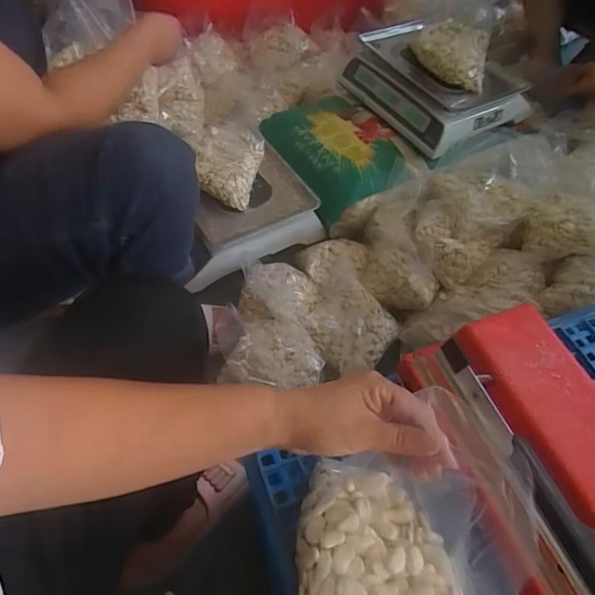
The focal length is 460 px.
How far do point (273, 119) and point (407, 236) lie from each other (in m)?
0.48

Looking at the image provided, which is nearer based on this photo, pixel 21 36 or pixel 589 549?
pixel 589 549

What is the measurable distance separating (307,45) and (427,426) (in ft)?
4.17

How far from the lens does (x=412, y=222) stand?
3.024 ft

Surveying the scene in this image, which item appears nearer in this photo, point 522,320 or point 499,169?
point 522,320

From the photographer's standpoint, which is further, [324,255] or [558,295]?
[324,255]

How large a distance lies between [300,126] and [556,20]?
99.7 cm

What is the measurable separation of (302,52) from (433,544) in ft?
4.20

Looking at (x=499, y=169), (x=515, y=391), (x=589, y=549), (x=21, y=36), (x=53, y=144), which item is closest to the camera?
(x=589, y=549)

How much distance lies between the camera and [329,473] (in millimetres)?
421

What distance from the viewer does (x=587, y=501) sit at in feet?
1.22

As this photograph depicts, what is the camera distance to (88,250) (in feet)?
1.80

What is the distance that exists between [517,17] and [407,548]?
160.7cm

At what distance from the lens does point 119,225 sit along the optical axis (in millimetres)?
519

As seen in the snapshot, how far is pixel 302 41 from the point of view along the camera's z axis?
1.30 meters

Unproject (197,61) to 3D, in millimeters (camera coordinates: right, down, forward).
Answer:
(-255, -604, 1181)

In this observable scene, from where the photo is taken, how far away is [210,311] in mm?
888

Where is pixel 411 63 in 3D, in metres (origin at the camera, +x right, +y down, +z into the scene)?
(0.249, -0.514, 1.013)

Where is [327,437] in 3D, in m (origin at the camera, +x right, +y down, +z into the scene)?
(0.021, 0.100, 0.331)

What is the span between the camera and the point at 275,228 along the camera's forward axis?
0.90 meters

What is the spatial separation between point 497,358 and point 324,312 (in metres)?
0.46

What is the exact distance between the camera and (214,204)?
3.079 feet

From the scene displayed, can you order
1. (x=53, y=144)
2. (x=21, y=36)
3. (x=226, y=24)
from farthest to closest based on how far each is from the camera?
(x=226, y=24)
(x=21, y=36)
(x=53, y=144)
